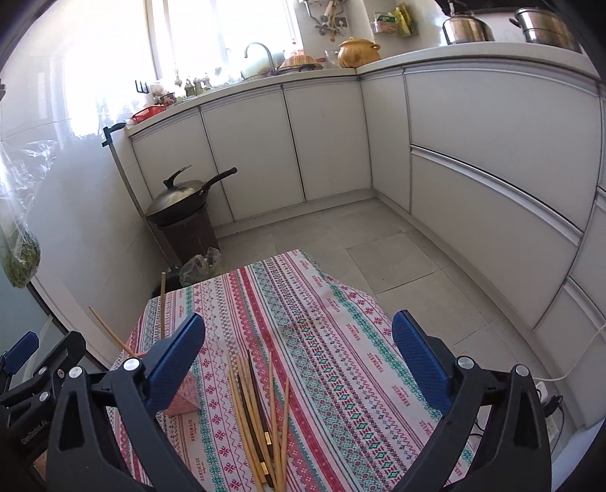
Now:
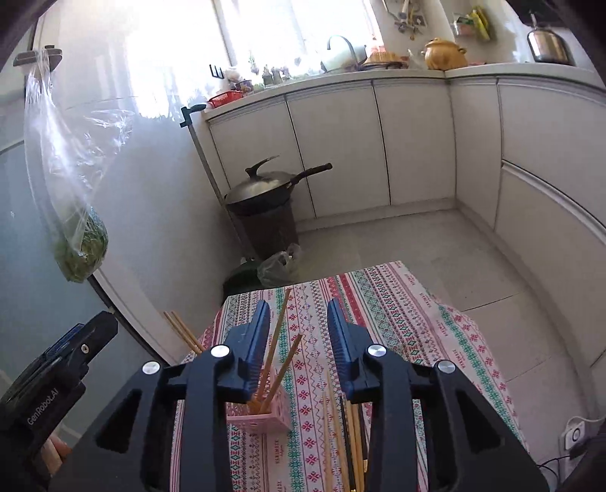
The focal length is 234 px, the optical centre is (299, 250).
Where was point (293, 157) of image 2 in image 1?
[208, 165]
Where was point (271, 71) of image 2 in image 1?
[193, 82]
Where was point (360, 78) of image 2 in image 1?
[270, 83]
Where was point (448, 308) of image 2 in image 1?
[342, 287]
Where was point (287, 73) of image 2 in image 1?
[208, 84]
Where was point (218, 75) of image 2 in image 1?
[143, 90]
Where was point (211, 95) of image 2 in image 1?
[136, 110]
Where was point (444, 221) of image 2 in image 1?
[362, 211]
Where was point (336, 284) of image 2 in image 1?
[236, 276]
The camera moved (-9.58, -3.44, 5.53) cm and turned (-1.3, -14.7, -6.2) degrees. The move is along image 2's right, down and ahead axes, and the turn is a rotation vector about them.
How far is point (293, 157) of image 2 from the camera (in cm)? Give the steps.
Same point in image 1: (208, 165)
Lens distortion: too large to triangulate
Depth: about 105.6 cm
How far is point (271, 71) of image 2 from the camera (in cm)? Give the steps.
Same point in image 1: (193, 82)
Lens distortion: too large to triangulate
Depth: about 126.3 cm
